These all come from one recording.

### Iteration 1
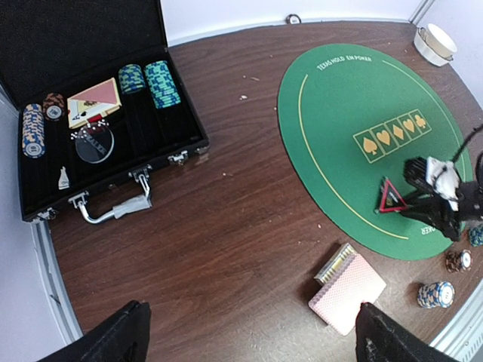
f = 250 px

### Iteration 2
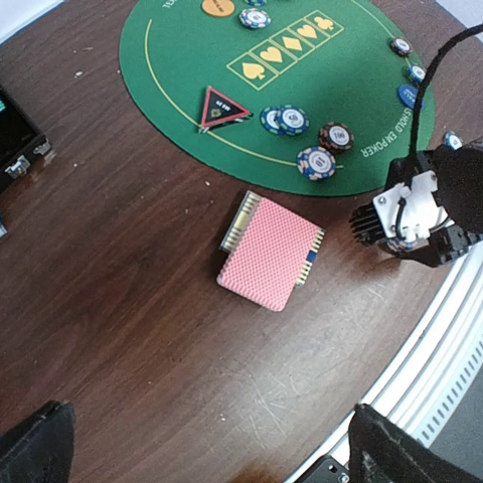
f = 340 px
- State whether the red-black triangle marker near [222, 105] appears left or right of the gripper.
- Right.
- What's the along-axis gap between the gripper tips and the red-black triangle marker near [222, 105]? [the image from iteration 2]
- Approx. 346 mm.
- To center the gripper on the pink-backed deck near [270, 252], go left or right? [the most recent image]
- Right.
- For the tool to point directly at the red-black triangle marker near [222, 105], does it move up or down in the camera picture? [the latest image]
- Up.
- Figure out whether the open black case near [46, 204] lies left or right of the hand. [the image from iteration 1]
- Left.
